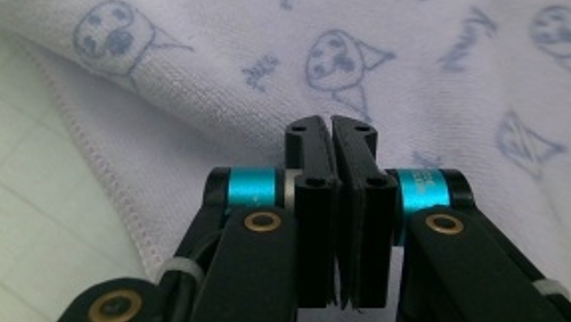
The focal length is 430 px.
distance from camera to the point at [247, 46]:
119 millimeters
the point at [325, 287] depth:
81 millimeters
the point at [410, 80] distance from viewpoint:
123 millimeters
